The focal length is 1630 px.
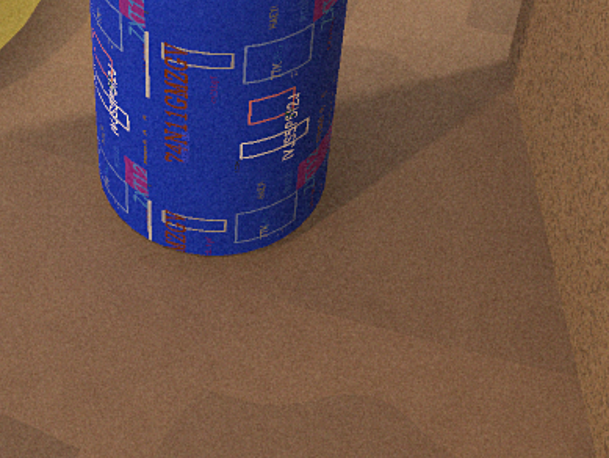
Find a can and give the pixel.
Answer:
(216, 50)

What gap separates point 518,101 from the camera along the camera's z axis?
1.644ft

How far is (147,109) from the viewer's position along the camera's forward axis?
41.2 centimetres

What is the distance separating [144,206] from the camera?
0.445 metres

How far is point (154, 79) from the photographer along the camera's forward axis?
0.402m

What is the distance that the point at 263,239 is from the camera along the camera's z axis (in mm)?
454

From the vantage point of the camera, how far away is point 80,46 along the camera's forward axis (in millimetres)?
506

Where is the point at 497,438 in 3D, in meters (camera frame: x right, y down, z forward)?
(0.051, 0.055, 0.430)

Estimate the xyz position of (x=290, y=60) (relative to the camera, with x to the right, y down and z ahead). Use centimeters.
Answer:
(-0.3, -4.1, 40.0)

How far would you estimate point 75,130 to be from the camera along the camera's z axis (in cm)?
48.5

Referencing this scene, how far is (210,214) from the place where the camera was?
0.439 meters
